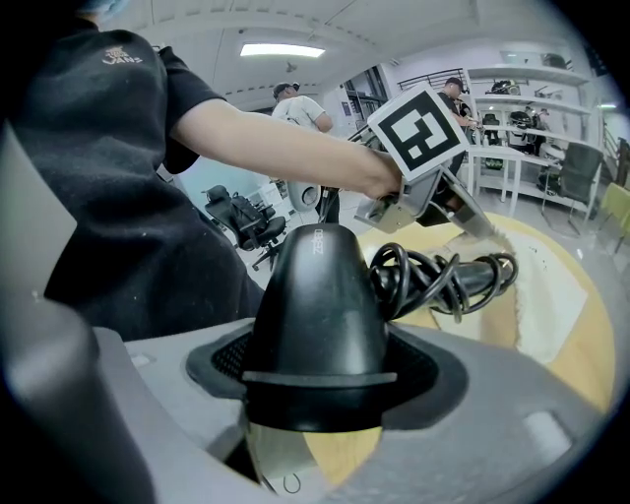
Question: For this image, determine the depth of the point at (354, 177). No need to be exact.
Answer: Roughly 6 in

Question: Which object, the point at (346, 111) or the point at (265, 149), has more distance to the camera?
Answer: The point at (346, 111)

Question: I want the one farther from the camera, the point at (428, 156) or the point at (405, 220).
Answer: The point at (405, 220)

